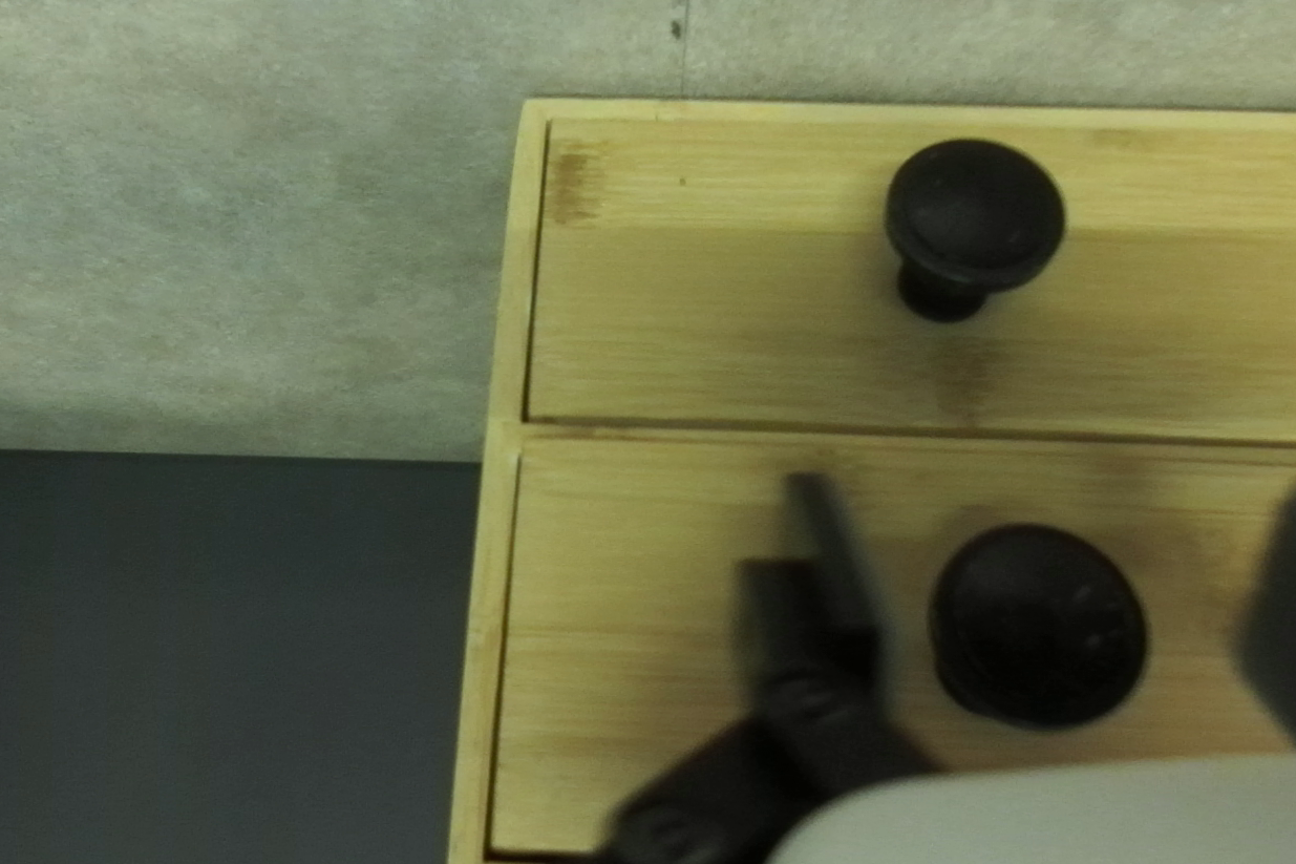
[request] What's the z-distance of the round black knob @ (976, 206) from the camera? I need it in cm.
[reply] 19.2 centimetres.
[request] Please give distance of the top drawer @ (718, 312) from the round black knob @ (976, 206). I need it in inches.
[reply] 1.9 inches.
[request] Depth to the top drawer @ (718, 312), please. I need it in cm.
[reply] 20.8 centimetres.
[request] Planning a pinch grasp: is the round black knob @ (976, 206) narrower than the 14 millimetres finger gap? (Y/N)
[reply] N.
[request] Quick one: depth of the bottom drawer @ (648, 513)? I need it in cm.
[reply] 19.3 centimetres.
